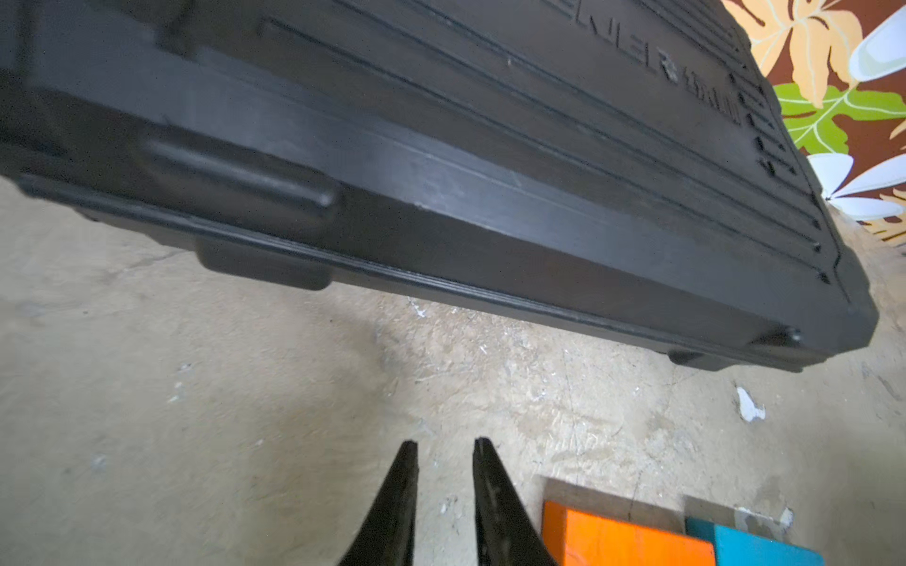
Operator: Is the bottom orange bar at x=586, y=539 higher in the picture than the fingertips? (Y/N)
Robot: N.
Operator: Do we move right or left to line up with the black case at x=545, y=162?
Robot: Right.
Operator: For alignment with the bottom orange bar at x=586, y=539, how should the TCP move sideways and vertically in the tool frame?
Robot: Right by 2.1 inches and down by 2.2 inches.
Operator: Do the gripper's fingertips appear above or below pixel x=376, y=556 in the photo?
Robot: Above.
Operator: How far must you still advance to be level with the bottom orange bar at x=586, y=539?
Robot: 0.3 inches.
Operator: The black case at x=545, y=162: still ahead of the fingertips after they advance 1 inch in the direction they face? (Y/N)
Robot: Y.
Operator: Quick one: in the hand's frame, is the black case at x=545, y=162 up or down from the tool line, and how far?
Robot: Up by 2.9 inches.
